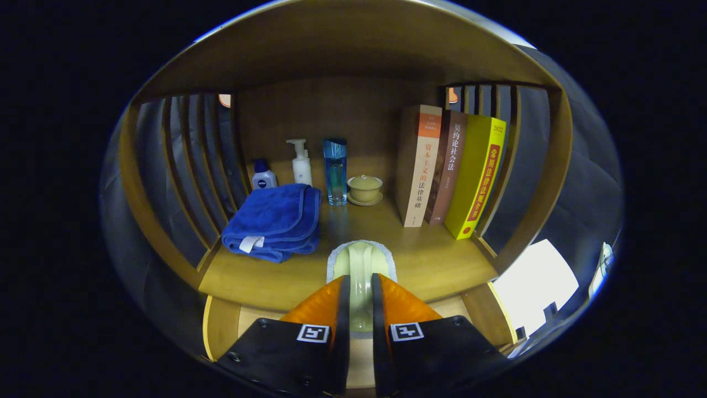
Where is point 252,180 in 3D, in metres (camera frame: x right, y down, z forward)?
(-0.307, -0.085, 0.455)

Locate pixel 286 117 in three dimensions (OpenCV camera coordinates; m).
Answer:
(-0.176, -0.250, 0.370)

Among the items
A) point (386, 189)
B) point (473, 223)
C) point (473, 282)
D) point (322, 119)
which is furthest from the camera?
point (386, 189)

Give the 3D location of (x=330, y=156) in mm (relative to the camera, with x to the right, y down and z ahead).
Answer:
(-63, -126, 386)

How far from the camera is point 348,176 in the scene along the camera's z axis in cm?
48.0

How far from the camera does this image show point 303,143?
39.7 centimetres

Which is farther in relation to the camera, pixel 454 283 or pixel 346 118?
pixel 346 118

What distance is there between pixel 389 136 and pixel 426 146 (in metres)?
0.17

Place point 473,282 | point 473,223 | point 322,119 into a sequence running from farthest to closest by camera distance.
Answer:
1. point 322,119
2. point 473,223
3. point 473,282

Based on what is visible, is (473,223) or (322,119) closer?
(473,223)

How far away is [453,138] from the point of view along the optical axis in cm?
27.6

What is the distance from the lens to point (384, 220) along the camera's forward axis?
15.85 inches

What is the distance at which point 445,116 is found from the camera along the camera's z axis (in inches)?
10.31

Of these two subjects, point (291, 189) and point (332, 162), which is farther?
point (332, 162)

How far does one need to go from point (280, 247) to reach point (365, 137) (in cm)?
34.9

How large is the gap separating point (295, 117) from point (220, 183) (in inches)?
9.96

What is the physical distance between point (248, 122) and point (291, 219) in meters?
0.33

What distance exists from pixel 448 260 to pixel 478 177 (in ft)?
0.58

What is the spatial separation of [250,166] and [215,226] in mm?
222

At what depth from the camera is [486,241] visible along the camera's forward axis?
315 mm

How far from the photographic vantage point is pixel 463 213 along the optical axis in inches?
12.38

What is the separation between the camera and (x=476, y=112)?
0.26 m

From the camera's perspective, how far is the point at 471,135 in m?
0.26
